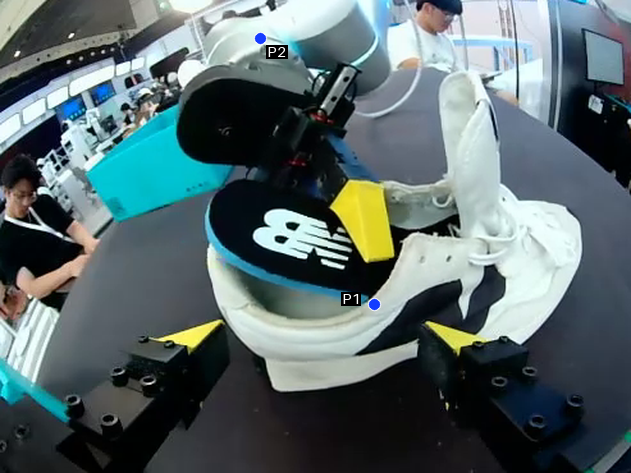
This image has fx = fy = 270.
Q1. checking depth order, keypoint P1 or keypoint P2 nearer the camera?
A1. keypoint P1

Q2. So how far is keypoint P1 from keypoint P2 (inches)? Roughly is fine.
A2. 10

